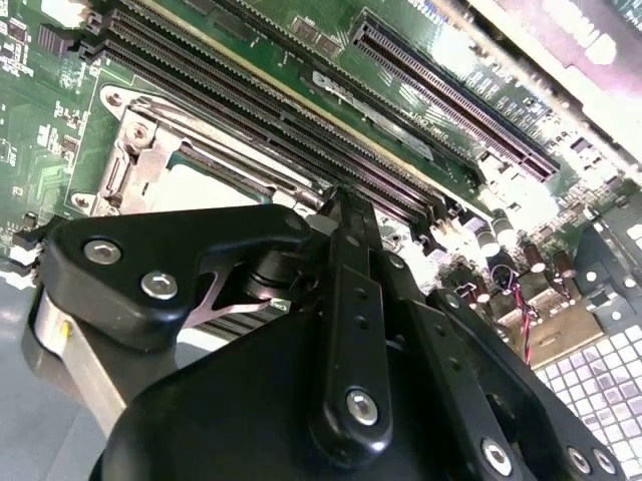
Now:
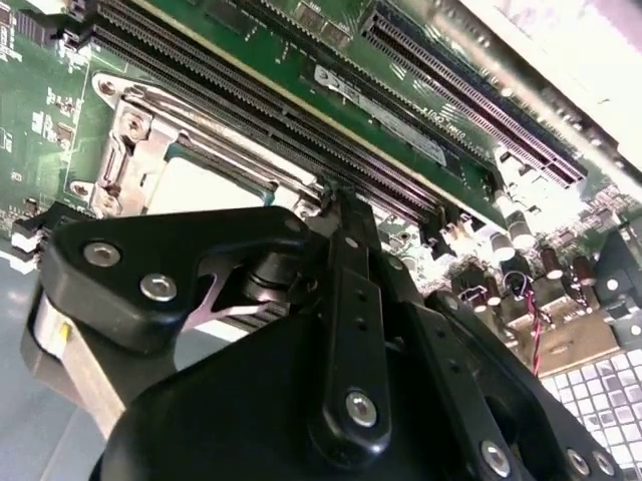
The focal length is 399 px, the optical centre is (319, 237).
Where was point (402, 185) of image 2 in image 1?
[393, 186]
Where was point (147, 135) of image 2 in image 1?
[151, 144]
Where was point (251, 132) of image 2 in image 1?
[250, 139]
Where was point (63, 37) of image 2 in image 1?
[79, 49]
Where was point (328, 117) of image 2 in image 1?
[327, 113]
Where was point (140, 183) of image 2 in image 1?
[142, 192]
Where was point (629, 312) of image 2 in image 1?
[608, 298]
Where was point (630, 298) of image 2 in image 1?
[608, 285]
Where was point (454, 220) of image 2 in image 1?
[443, 217]
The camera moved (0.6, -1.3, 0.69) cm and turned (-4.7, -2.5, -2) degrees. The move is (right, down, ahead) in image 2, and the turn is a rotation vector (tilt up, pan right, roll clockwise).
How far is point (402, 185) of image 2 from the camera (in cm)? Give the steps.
In image 1: (393, 186)
Lens distortion: small
Corrected for the turn = (393, 186) rotated by (4.7, 2.5, 2) degrees = (415, 155)
Disparity in y = 155 - 185 = -30 px
Pixels from centre = 155 - 237 = -82 px
Depth = (focal length × move down - pixels from centre × move ahead) / disparity = (399 × (-1.3) - (-82) × 0.69) / (-30) = (-518.7 - (-56.58)) / (-30) = -462.12 / (-30) = 15.4 cm
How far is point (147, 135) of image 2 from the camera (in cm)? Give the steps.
In image 1: (151, 144)
Lens distortion: small
Corrected for the turn = (151, 144) rotated by (4.7, 2.5, 2) degrees = (171, 105)
Disparity in y = 105 - 135 = -30 px
Pixels from centre = 105 - 237 = -132 px
Depth = (focal length × move down - pixels from centre × move ahead) / disparity = (399 × (-1.3) - (-132) × 0.69) / (-30) = (-518.7 - (-91.08)) / (-30) = -427.62 / (-30) = 14.3 cm
